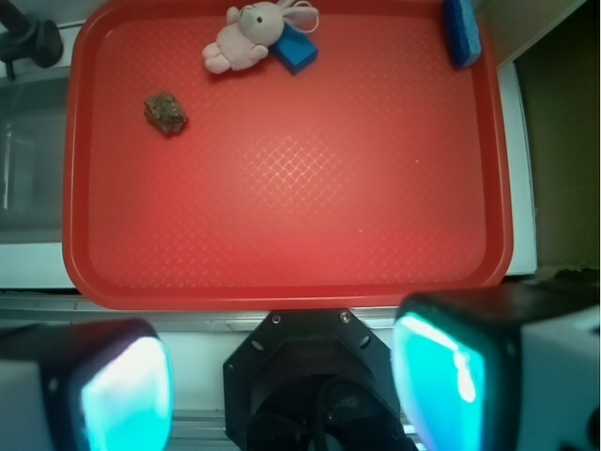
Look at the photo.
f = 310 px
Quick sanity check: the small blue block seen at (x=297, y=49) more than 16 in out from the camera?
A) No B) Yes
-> A) No
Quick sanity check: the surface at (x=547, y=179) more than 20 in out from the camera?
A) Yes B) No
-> B) No
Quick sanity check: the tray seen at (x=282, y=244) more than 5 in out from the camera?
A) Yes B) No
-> A) Yes
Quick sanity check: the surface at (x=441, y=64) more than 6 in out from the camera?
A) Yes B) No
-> A) Yes
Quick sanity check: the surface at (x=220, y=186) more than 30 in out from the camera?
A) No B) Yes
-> A) No
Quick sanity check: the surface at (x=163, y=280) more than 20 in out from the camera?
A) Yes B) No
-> B) No
